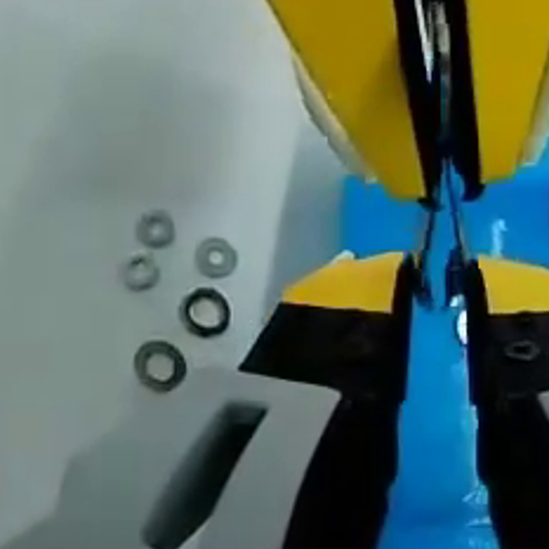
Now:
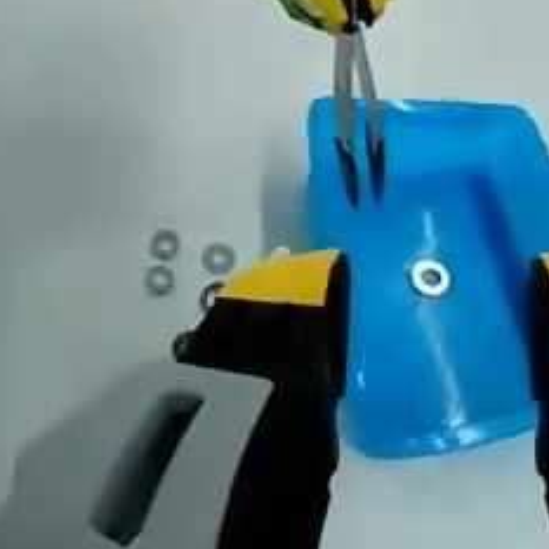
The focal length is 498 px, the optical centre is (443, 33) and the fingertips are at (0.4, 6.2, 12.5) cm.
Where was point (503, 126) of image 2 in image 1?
out of view
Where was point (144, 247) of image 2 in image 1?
[131, 231]
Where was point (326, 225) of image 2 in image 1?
[355, 225]
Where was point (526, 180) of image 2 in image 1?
out of view
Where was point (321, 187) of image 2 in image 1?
[361, 184]
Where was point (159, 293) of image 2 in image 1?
[136, 290]
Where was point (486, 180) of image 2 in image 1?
out of view
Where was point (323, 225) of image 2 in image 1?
[353, 225]
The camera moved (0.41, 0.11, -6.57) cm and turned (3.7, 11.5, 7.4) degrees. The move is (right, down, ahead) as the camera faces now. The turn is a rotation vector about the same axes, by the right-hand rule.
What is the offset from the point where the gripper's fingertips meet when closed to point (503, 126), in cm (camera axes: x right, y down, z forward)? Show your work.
Match in image 1: out of view, so can't triangulate
Depth by eye ≈ 27.3 cm
Right of the camera = (x - centre x) × depth / focal length = (503 - 443) × 27.3 / 498 = 3.3 cm
Down from the camera = (y - centre y) × depth / focal length = (126 - 33) × 27.3 / 498 = 5.1 cm
From the fingertips = (right, down, depth) - fingertips = (3.3, 5.1, 27.3) - (0.4, 6.2, 12.5) = (2.9, -1.1, 14.8) cm
Would the fingertips close on that exact spot? no
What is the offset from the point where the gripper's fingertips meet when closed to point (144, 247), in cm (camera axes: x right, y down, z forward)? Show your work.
Match in image 1: (131, 231)
Lens distortion: significant, but it mostly cancels in the depth
Without the rotation = (131, 231) rotated by (-3.7, -11.5, -7.4) degrees = (-7, 361)
Parallax in x = -7 - 144 = -151 px
Pixels from centre = -7 - 443 = -450 px
Depth = (focal length × move right - pixels from centre × move ahead) / parallax = (498 × 0.41 - (-450) × (-6.57)) / (-151) = (204.18 - 2956.5) / (-151) = -2752.32 / (-151) = 18.2 cm
Right of the camera ≈ -13.6 cm
Down from the camera ≈ 9.8 cm
From the fingertips = (right, down, depth) - fingertips = (-13.6, 9.8, 18.2) - (0.4, 6.2, 12.5) = (-14.0, 3.6, 5.7) cm
Would the fingertips close on that exact spot? no
